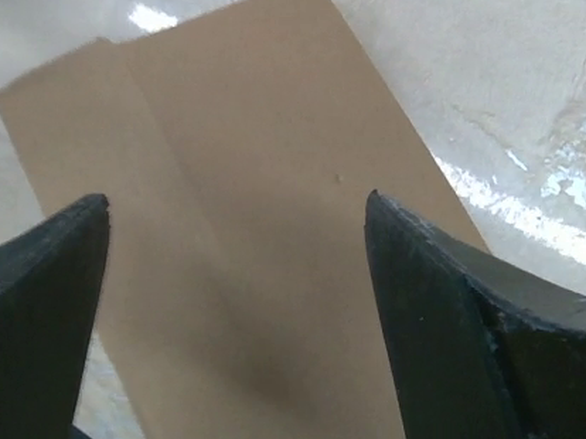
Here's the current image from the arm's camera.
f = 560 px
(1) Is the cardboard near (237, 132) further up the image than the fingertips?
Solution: Yes.
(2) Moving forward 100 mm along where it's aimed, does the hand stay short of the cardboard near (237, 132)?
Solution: No.
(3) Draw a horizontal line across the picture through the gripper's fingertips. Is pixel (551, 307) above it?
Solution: No.
